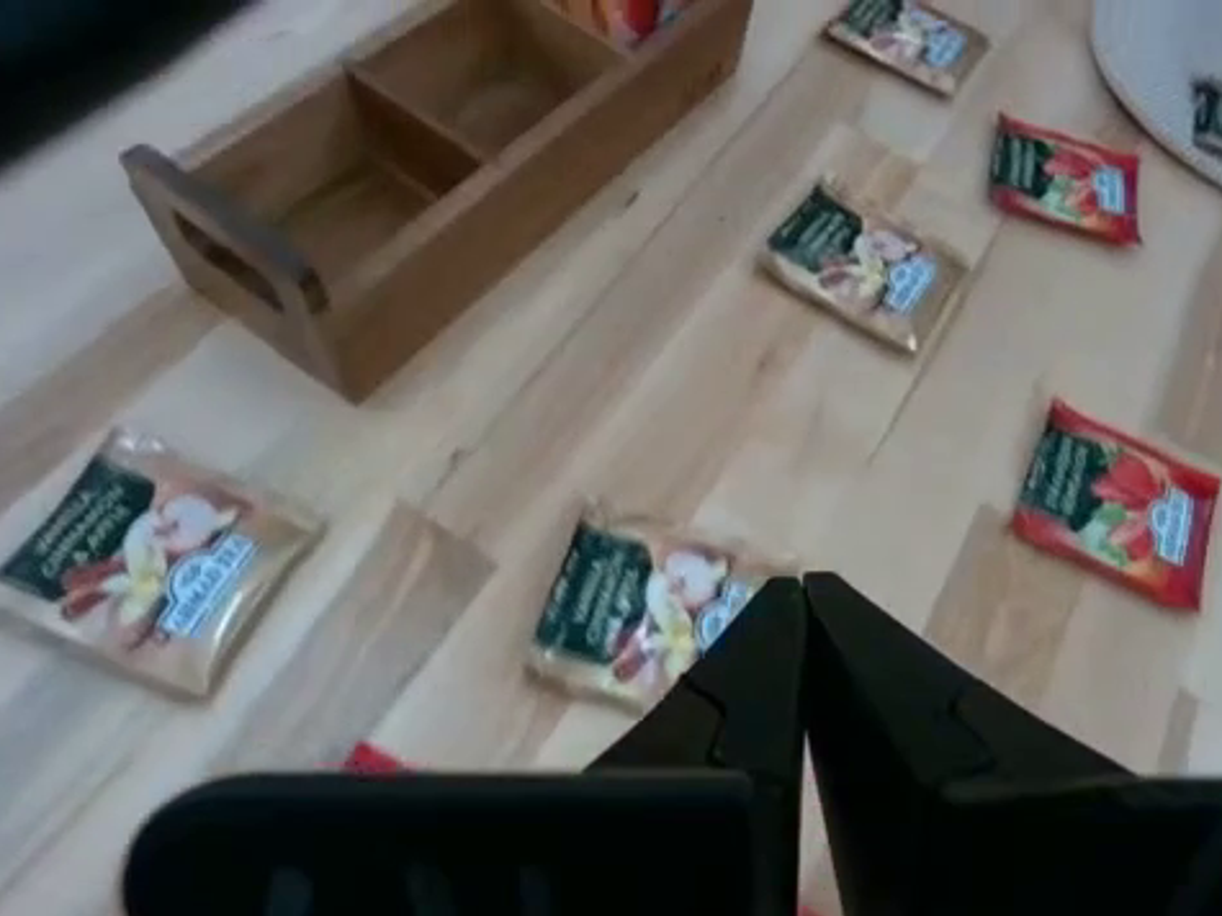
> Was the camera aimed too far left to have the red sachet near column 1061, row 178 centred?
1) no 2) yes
2
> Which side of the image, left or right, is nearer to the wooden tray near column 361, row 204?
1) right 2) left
2
